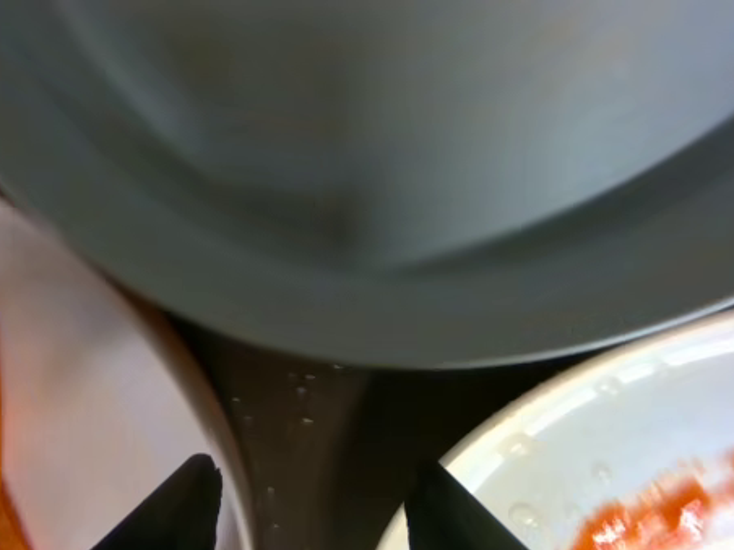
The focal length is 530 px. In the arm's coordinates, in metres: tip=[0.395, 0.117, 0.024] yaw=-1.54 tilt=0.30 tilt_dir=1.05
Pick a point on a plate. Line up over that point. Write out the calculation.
Plate: pixel (712, 388)
Where the gripper would land: (343, 401)
Gap right in the picture ~ 0.071 m
Gap up in the picture ~ 0.015 m
Picture right, in the arm's axes = (cos(yaw), sin(yaw)) = (cos(-1.54), sin(-1.54)) = (0.031, -1.000)
Picture up, in the arm's axes = (-sin(yaw), cos(yaw)) = (1.000, 0.031)
Move = gap right * picture right + gap up * picture up = 0.071 * (0.031, -1.000) + 0.015 * (1.000, 0.031) = (0.017, -0.071) m
New position = tip + move = (0.395, 0.117) + (0.017, -0.071) = (0.412, 0.046) m
Length of the move = sqrt(0.017**2 + (-0.071)**2) = 0.073 m
Lined up before the move (within 0.02 m)? 0.073 >= 0.02, so no
